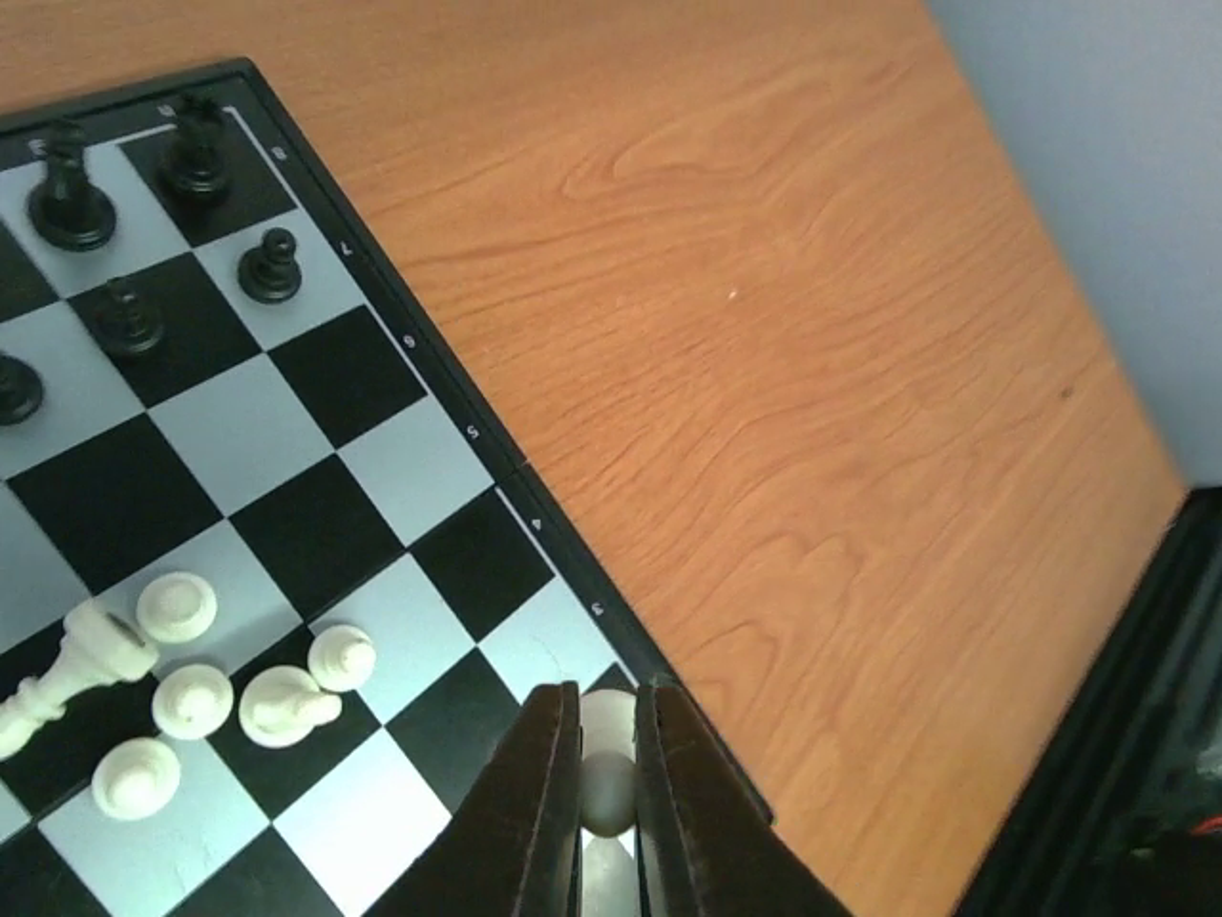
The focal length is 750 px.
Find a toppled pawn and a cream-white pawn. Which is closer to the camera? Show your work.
Toppled pawn: pixel (270, 272), depth ≈ 19.1 cm
Cream-white pawn: pixel (281, 705), depth ≈ 16.8 cm
Compare the depths: 16.8 < 19.1
Closer to the camera: cream-white pawn
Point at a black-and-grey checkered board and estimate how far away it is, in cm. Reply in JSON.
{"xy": [273, 457], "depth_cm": 19.0}
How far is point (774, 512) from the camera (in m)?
0.29
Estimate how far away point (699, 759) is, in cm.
7.1
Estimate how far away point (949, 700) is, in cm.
31.8
